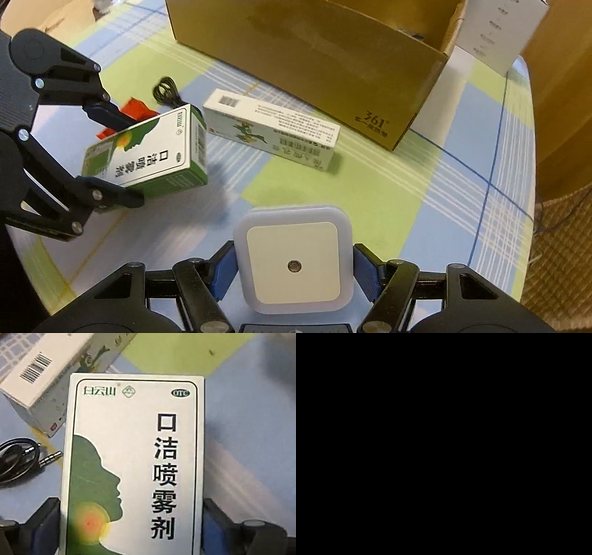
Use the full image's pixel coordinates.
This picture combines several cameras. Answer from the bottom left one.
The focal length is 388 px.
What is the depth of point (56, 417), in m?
0.220
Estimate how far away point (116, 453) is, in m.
0.146
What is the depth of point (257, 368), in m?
0.234
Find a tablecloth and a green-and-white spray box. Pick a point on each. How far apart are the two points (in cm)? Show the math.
Tablecloth: at (242, 413), depth ≈ 22.1 cm
Green-and-white spray box: at (133, 490), depth ≈ 14.2 cm
Difference across the image ≈ 7.0 cm
Depth difference = 22.1 - 14.2 = 7.9 cm
Total distance = sqrt(difference across the image^2 + depth difference^2) = sqrt(7.0^2 + 7.9^2) = 10.6 cm
